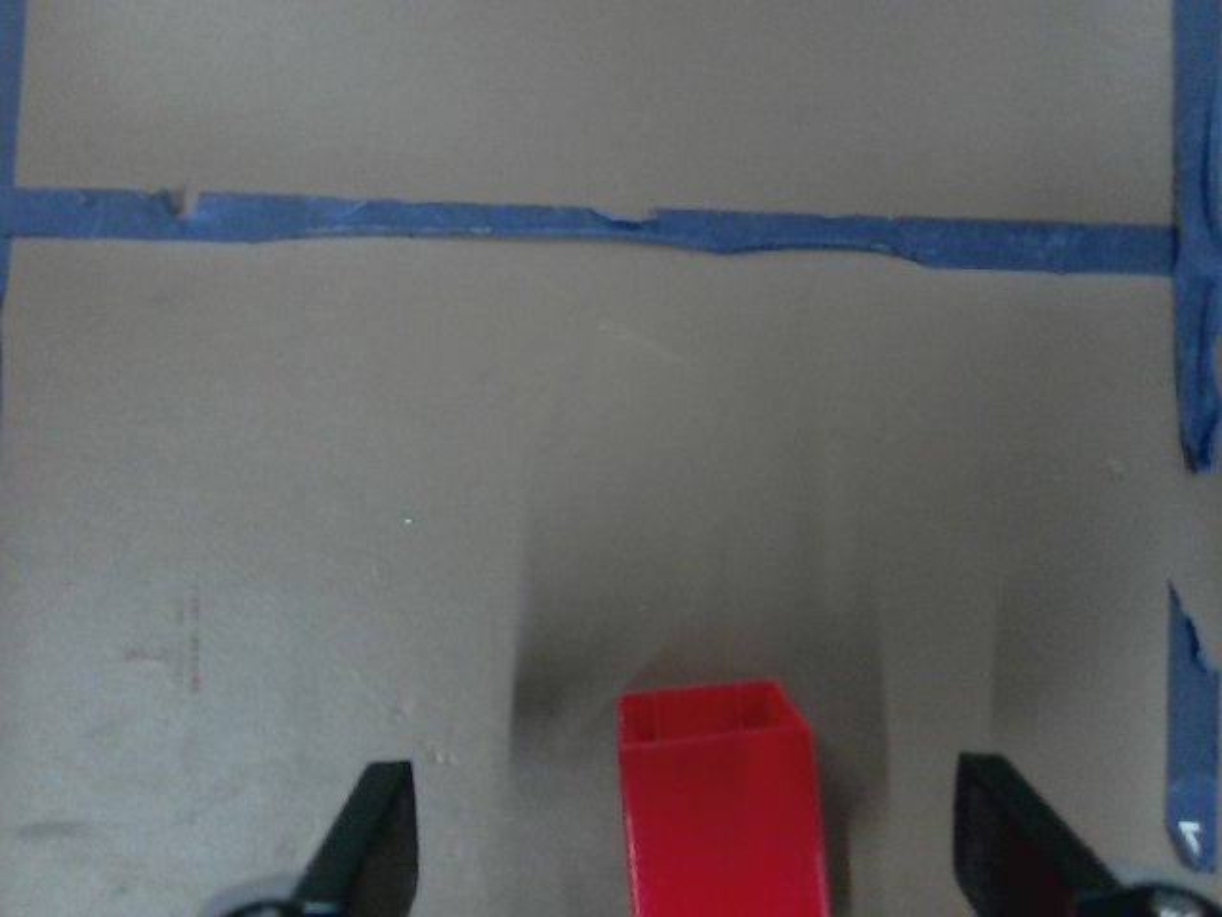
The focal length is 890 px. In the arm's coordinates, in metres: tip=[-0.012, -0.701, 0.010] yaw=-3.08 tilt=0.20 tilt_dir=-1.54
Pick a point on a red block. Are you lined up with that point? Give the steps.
Red block: at (722, 826)
Going straight down, the gripper lands at: (680, 778)
Offset right in the picture: about 0.005 m
Offset up in the picture: about -0.001 m
Picture right, in the arm's axes = (cos(yaw), sin(yaw)) = (cos(-3.08), sin(-3.08)) = (-0.998, -0.062)
Picture up, in the arm's axes = (-sin(yaw), cos(yaw)) = (0.062, -0.998)
Move = offset right * picture right + offset up * picture up = 0.005 * (-0.998, -0.062) + (-0.001) * (0.062, -0.998) = (-0.005, 0.001) m
New position = tip + move = (-0.012, -0.701) + (-0.005, 0.001) = (-0.017, -0.700) m
Distance to move = sqrt((-0.005)^2 + 0.001^2) = 0.005 m
Lined up (within 0.02 m)? 0.005 < 0.02, so yes
